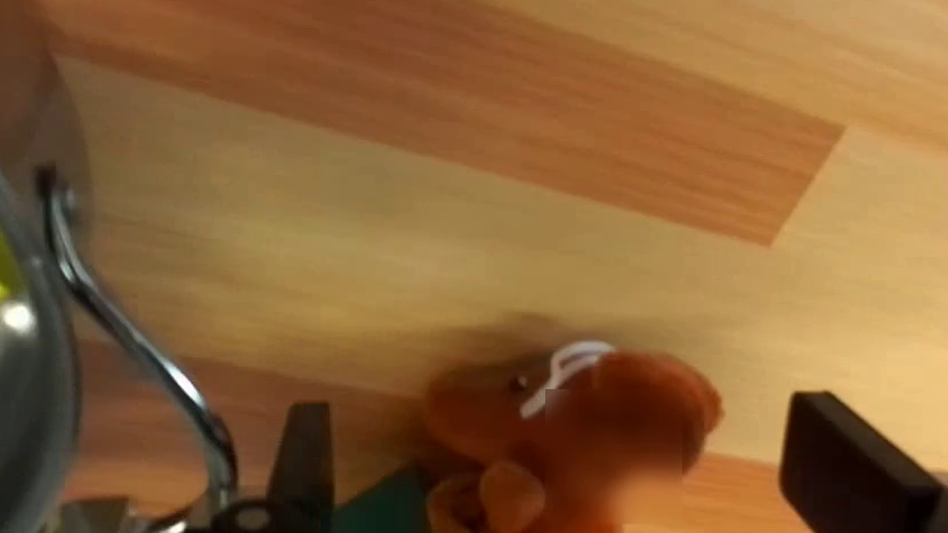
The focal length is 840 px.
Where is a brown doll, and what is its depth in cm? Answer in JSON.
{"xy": [584, 417], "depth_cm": 18.1}
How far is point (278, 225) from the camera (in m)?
0.17
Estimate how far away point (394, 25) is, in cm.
15.0
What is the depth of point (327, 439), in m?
0.14
